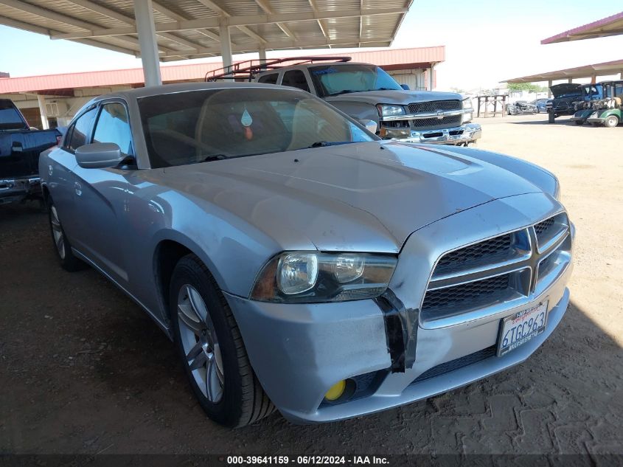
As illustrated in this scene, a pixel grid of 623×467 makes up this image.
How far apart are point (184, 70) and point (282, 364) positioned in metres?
31.9

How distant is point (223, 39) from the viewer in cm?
1847

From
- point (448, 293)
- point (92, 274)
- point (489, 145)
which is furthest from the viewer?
point (489, 145)

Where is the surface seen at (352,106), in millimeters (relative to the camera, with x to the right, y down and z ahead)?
(647, -2022, 7832)

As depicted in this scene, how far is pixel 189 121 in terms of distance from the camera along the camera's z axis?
307 centimetres

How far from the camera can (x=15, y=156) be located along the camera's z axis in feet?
23.1

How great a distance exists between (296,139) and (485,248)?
1709mm

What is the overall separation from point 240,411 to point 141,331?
62.8 inches

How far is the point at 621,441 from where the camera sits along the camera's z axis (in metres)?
2.05

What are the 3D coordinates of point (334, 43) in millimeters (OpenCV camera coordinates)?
(1182, -9834, 25391)

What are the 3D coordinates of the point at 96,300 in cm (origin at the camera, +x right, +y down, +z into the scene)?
(-174, 54, 399)

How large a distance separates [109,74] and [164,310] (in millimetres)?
33074

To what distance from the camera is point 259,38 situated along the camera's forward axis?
22812mm

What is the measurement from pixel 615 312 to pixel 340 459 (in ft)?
7.33

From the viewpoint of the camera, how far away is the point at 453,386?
1904 mm

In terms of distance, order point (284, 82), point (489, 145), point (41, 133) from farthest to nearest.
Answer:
point (489, 145)
point (284, 82)
point (41, 133)

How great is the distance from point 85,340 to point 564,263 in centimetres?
293

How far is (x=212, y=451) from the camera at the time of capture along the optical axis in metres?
2.13

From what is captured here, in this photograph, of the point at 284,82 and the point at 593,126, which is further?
the point at 593,126

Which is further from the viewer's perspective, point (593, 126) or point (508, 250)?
point (593, 126)

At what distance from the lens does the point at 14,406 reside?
255 cm

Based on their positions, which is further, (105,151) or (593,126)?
(593,126)

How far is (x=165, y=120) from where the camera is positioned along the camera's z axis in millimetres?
3033
